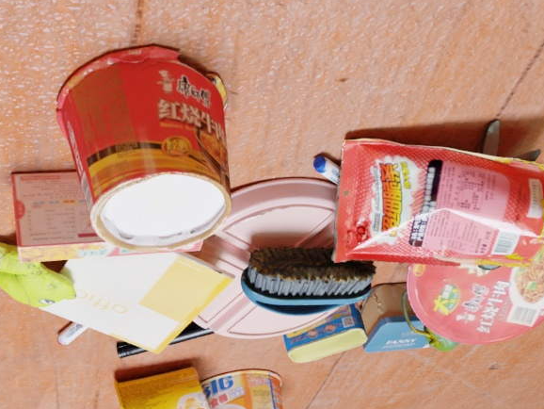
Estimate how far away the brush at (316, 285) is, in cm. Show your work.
Edges: (240, 280), (372, 280)
Physical size across the line of sight ≈ 13.6 cm
Apparent size = 372 - 240 = 132 px
Focal length ≈ 860 px
Depth = focal length * physical size / apparent size = 860 * 13.6 / 132 = 88.6 cm
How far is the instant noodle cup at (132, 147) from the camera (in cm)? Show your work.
Edges: (143, 45), (143, 251)
Physical size across the line of sight ≈ 16.3 cm
Apparent size = 251 - 45 = 206 px
Depth = focal length * physical size / apparent size = 860 * 16.3 / 206 = 68.0 cm
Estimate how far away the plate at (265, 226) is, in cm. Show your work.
Edges: (264, 179), (264, 338)
Physical size across the line of sight ≈ 16.8 cm
Apparent size = 338 - 179 = 159 px
Depth = focal length * physical size / apparent size = 860 * 16.8 / 159 = 90.9 cm
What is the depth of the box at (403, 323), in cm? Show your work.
Edges: (362, 345), (456, 345)
Physical size across the line of sight ≈ 12.4 cm
Apparent size = 456 - 362 = 94 px
Depth = focal length * physical size / apparent size = 860 * 12.4 / 94 = 113.4 cm
